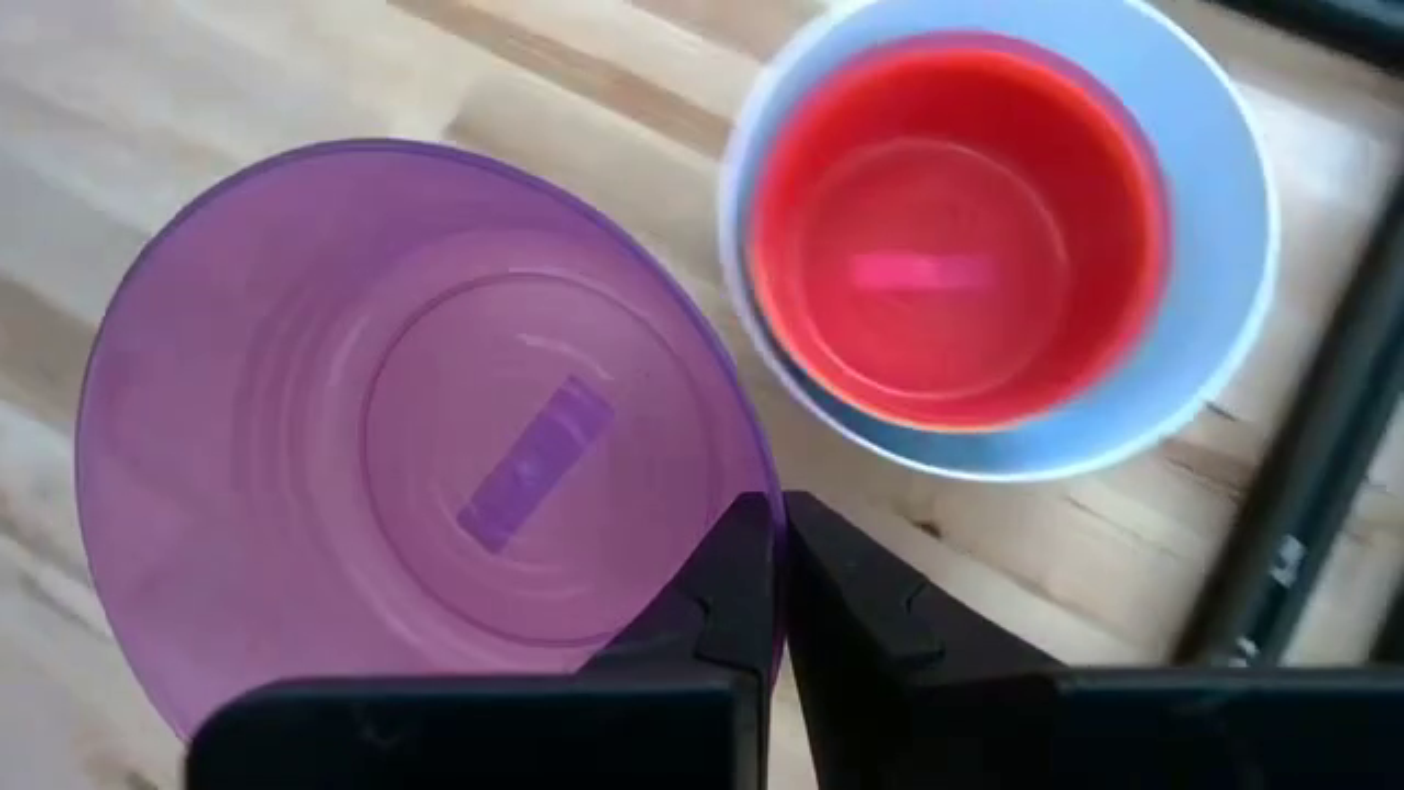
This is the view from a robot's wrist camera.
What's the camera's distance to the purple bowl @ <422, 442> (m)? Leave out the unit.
0.137
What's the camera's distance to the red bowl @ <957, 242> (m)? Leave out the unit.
0.248
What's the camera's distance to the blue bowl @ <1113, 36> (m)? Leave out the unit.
0.221
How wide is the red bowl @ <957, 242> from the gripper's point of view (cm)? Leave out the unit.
12.1
